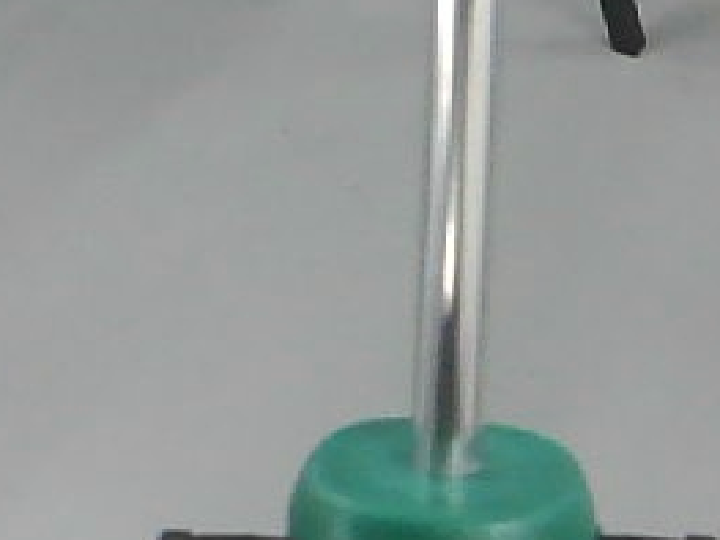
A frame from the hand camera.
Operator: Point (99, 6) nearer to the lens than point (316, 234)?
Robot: no
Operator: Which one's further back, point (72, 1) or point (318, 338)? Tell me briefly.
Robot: Point (72, 1) is deeper.
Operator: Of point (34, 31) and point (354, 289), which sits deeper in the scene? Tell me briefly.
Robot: The farther one is point (34, 31).
